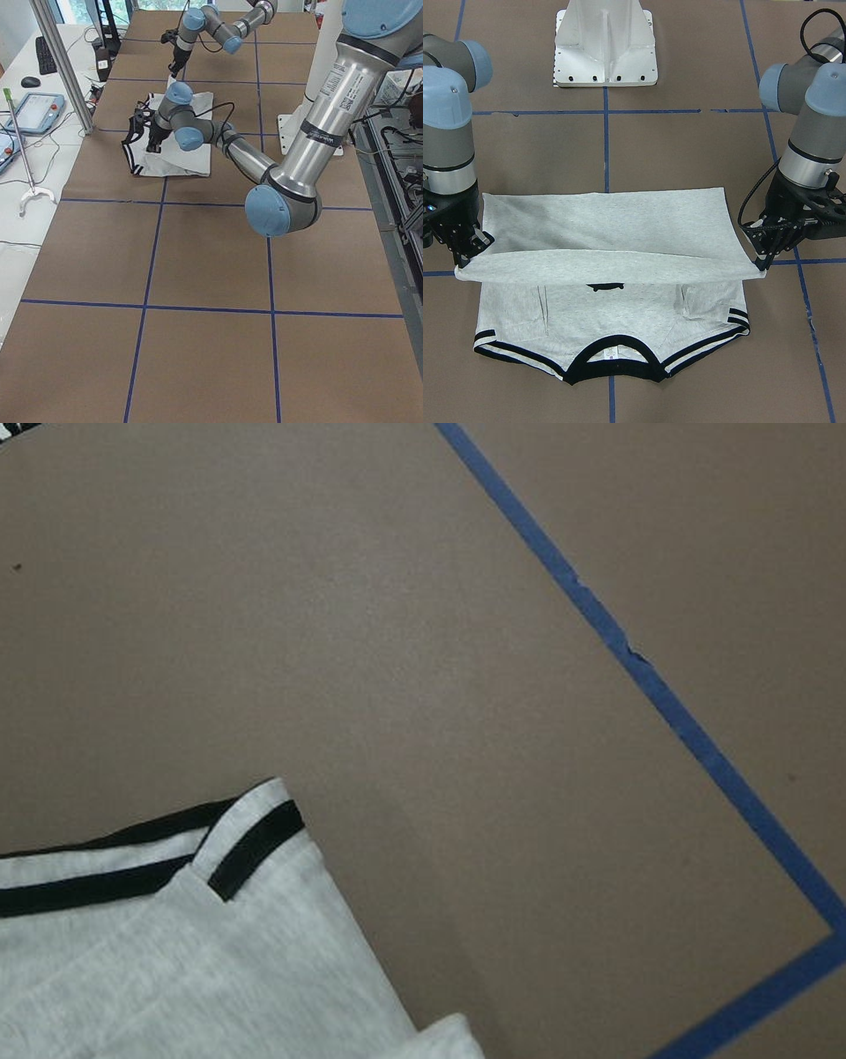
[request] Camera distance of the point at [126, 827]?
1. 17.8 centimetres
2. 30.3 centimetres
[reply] 2. 30.3 centimetres
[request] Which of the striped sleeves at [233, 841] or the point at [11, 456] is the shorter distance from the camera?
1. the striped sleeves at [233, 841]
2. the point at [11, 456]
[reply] 1. the striped sleeves at [233, 841]
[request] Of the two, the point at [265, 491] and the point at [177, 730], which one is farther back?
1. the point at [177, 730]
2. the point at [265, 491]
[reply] 2. the point at [265, 491]
